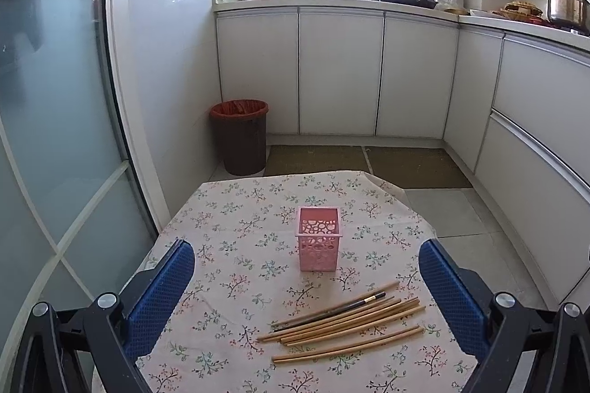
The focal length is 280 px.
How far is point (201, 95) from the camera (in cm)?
110.1
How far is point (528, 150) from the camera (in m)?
0.721
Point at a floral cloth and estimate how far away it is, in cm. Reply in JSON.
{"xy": [207, 370], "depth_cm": 30.7}
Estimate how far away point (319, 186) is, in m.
0.712
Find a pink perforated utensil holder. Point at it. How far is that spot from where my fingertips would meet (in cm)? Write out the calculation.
Where the fingertips would meet: at (307, 238), depth ~ 13.1 cm
Pink perforated utensil holder: at (316, 224), depth ~ 51.0 cm
Ahead = object depth - fingertip depth = 51.0 - 13.1 = 37.9 cm
Right of the fingertips ~ 1.7 cm
Down from the fingertips ~ 7.3 cm
Straight-line distance = sqrt(ahead**2 + right**2 + down**2) = sqrt(37.9**2 + 1.7**2 + 7.3**2) = 38.6 cm
